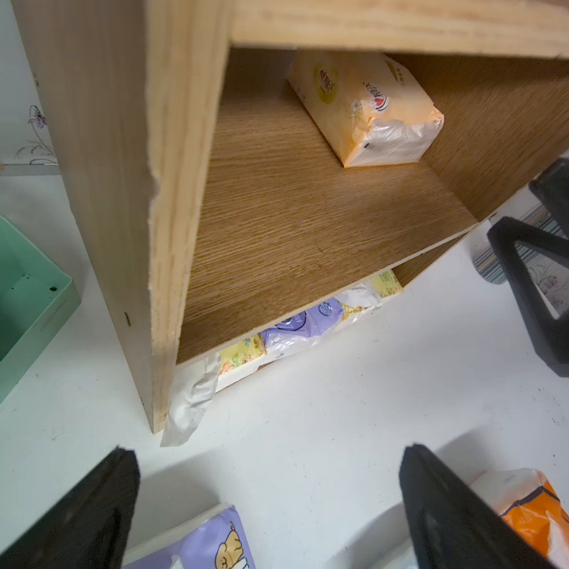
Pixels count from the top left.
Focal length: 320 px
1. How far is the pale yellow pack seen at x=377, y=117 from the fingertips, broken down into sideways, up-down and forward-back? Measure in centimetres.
8.3 centimeters to the right / 8.2 centimeters up / 21.6 centimeters forward.
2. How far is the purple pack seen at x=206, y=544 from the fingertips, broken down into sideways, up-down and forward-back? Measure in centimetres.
4.6 centimeters to the left / 16.4 centimeters down / 5.8 centimeters forward.
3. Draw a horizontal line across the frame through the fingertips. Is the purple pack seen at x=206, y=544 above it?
No.
